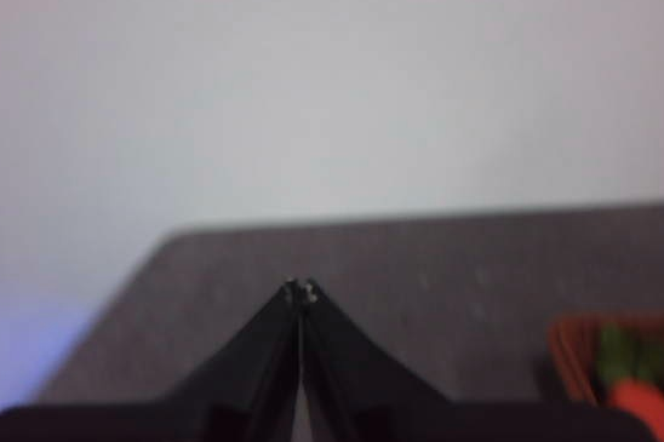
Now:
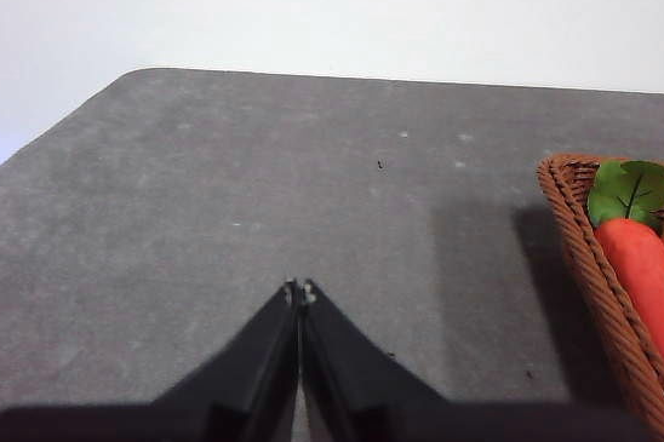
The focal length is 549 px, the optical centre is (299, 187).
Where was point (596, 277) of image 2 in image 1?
out of view
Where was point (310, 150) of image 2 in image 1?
hidden
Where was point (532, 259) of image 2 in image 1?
hidden
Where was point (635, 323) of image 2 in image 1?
out of view
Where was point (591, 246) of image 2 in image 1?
hidden
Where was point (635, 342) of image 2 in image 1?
out of view
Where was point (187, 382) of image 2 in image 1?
on the gripper
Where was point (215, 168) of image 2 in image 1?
hidden
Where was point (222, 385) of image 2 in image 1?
on the gripper
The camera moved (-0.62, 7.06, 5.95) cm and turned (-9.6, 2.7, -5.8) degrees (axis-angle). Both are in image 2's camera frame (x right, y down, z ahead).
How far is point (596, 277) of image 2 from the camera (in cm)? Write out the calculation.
Match in image 1: out of view, so can't triangulate
Depth by eye: about 26.8 cm
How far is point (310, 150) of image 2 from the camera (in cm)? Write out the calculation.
Match in image 1: hidden, so can't triangulate
Depth by eye: about 54.5 cm
